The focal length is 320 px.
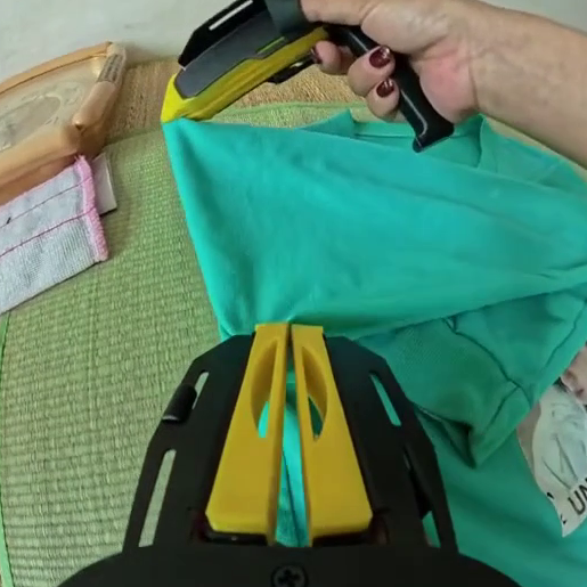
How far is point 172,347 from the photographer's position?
0.964ft

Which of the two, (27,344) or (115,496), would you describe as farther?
(27,344)

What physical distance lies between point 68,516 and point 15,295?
0.262 metres

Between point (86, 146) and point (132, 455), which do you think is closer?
point (132, 455)

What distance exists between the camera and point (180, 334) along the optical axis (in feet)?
0.990

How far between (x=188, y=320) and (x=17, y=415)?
214mm

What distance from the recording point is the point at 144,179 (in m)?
0.421

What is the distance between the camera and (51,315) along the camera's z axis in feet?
0.990

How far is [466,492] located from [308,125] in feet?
1.768

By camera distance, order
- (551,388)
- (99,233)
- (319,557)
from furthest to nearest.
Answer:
1. (99,233)
2. (551,388)
3. (319,557)

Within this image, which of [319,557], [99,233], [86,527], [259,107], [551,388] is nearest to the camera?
[319,557]

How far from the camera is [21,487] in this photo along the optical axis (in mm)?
201

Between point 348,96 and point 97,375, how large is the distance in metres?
0.640

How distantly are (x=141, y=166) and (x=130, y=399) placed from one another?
1.135ft

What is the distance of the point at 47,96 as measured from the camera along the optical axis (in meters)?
0.522

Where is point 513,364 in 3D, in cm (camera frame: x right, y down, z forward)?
(22.2, 6.4, 27.3)

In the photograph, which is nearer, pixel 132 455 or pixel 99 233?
pixel 132 455

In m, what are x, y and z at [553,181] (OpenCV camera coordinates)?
(0.502, -0.235, 0.488)

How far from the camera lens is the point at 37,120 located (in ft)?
1.537

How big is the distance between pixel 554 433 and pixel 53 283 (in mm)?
588

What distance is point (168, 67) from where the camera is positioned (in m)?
0.650

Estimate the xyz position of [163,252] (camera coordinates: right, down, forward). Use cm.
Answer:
(-15.0, -5.0, 35.4)

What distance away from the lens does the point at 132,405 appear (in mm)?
260
